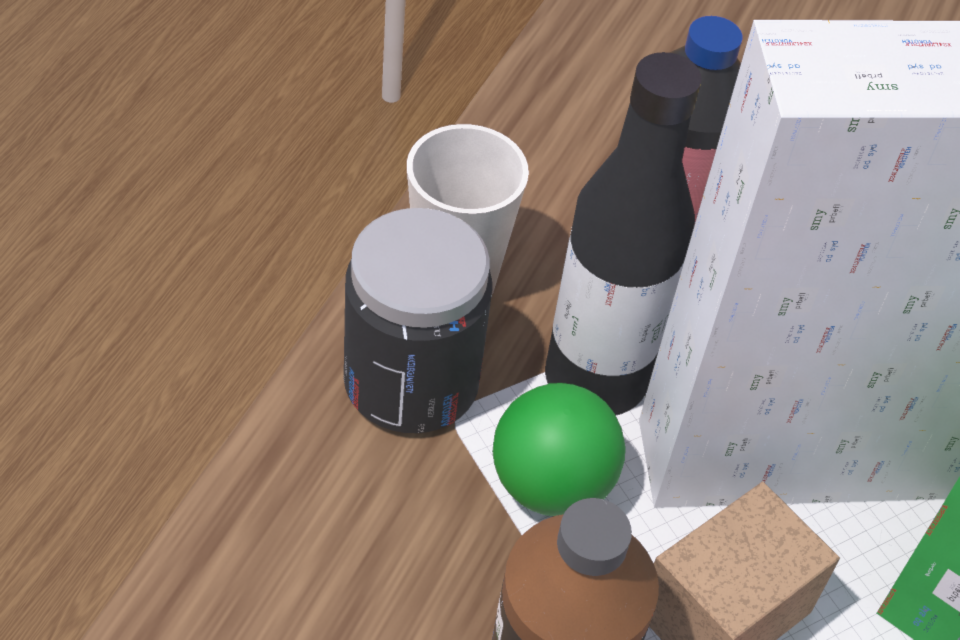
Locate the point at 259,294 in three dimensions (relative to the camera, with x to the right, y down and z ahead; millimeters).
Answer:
(-298, -34, 2078)

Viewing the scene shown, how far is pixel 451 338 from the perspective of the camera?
776 mm

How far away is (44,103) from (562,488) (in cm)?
169.0

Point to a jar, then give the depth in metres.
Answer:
[416, 319], 0.762 metres

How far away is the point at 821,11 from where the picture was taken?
3.584 feet

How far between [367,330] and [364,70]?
1.634 meters

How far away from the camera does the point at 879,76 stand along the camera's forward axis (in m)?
0.614

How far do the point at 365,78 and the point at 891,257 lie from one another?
1751 millimetres

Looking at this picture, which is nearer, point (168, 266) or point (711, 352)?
point (711, 352)

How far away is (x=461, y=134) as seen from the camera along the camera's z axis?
855 mm

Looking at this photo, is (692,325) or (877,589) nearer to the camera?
(692,325)

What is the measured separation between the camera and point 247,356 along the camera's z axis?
201.4 centimetres

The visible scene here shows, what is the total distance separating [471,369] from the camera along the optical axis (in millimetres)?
815

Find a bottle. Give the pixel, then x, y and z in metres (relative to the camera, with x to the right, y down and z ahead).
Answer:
[628,243], at (0.072, -0.037, 0.747)

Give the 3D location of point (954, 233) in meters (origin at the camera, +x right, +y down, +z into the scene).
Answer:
(0.204, -0.037, 0.661)

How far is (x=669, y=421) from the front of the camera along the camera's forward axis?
78.7 centimetres

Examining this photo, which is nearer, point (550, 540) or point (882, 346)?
point (550, 540)

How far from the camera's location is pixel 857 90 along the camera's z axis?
1.993 feet

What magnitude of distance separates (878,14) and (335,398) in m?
0.508
